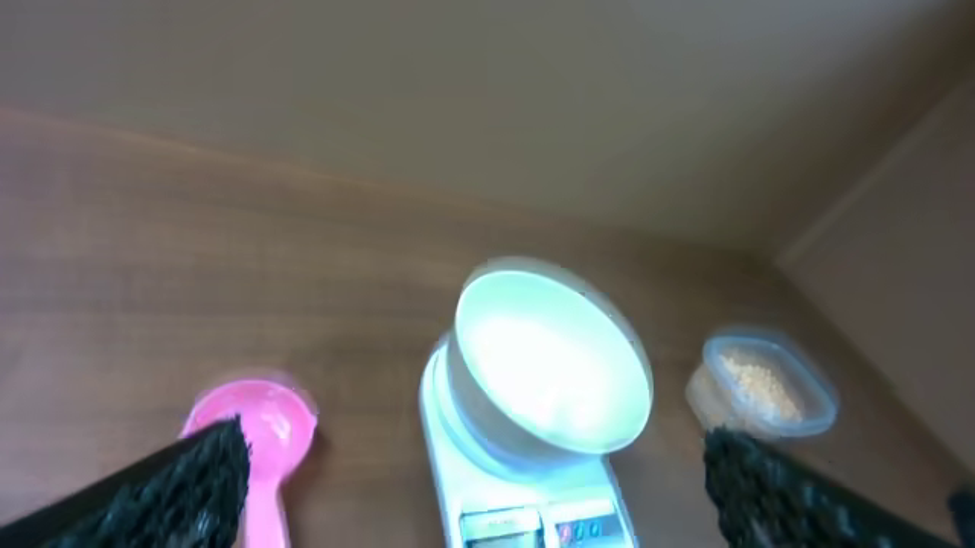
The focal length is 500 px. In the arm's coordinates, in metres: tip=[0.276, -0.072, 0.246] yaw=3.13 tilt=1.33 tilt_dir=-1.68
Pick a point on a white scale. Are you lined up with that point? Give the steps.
White scale: at (512, 507)
Going straight down, the gripper lands: below the picture
Gap right in the picture ≈ 0.120 m
Gap up in the picture ≈ 0.108 m
Picture right, in the arm's axes = (cos(yaw), sin(yaw)) = (cos(3.13), sin(3.13)) = (-1.000, 0.012)
Picture up, in the arm's axes = (-sin(yaw), cos(yaw)) = (-0.012, -1.000)
Move = gap right × picture right + gap up × picture up = 0.120 × (-1.000, 0.012) + 0.108 × (-0.012, -1.000) = (-0.121, -0.107) m
Goal = tip + move = (0.276, -0.072) + (-0.121, -0.107) = (0.155, -0.179) m
Length of the move = √((-0.121)² + (-0.107)²) = 0.162 m
Lined up (within 0.02 m)? 0.162 ≥ 0.02, so no
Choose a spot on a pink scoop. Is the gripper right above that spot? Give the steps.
Pink scoop: at (279, 419)
Going straight down, the gripper lands: below the picture
Gap right in the picture ≈ -0.053 m
Gap up in the picture ≈ 0.140 m
Picture right, in the arm's axes = (cos(yaw), sin(yaw)) = (cos(3.13), sin(3.13)) = (-1.000, 0.012)
Picture up, in the arm's axes = (-sin(yaw), cos(yaw)) = (-0.012, -1.000)
Move = gap right × picture right + gap up × picture up = -0.053 × (-1.000, 0.012) + 0.140 × (-0.012, -1.000) = (0.051, -0.141) m
Goal = tip + move = (0.276, -0.072) + (0.051, -0.141) = (0.327, -0.213) m
Length of the move = √(0.051² + (-0.141)²) = 0.150 m
Lined up (within 0.02 m)? 0.150 ≥ 0.02, so no
